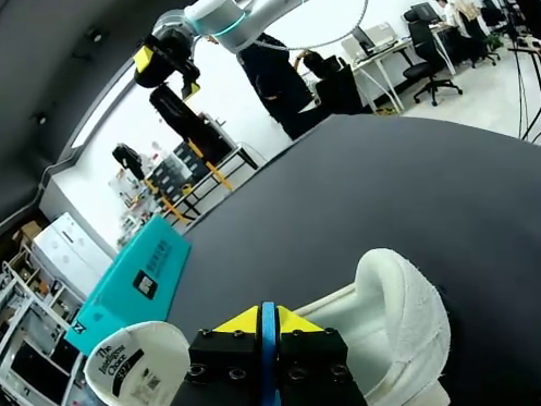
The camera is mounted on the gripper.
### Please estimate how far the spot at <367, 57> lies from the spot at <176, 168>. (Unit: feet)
9.3 ft

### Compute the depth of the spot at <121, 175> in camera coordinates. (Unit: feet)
9.8 ft

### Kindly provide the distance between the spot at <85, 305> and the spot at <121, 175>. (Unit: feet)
10.3 ft

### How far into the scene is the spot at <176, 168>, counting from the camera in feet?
8.8 ft

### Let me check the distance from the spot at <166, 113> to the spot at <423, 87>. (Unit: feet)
9.9 ft

